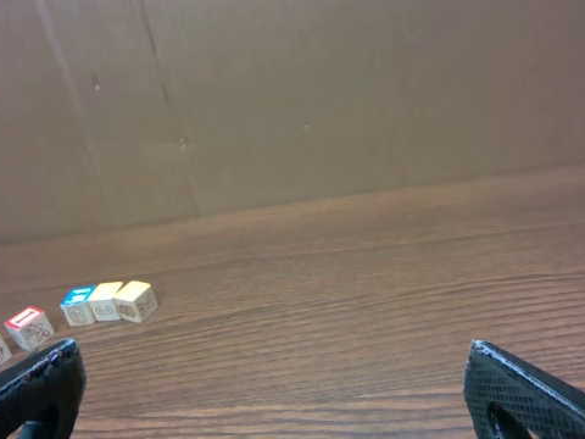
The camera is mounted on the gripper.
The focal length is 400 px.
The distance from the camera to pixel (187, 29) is 51.8 cm.
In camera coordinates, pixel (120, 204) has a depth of 63.7 cm.
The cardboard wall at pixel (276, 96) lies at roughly 55.8 cm from the camera.
